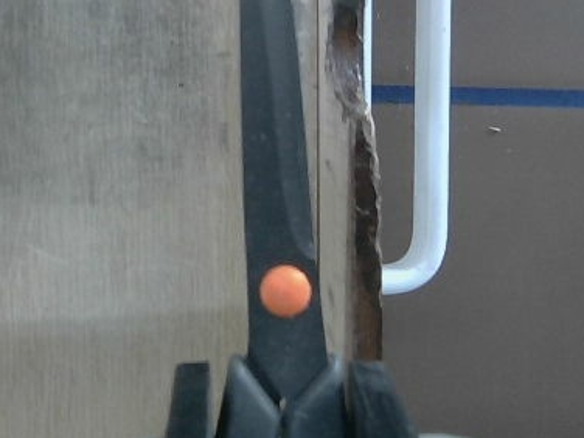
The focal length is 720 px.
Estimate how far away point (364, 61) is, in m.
0.23
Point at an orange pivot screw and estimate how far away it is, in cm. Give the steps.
Location: (286, 289)
Opposite edges: (285, 264), (285, 317)
Apparent size = 317 - 264 = 53 px
True size ≈ 1.1 cm
Distance from the camera = focal length * true size / apparent size = 720 * 1.1 / 53 = 14.9 cm
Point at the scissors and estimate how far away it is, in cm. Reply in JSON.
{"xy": [317, 421], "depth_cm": 14.5}
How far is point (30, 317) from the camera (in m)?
0.26
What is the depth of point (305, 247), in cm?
14.3
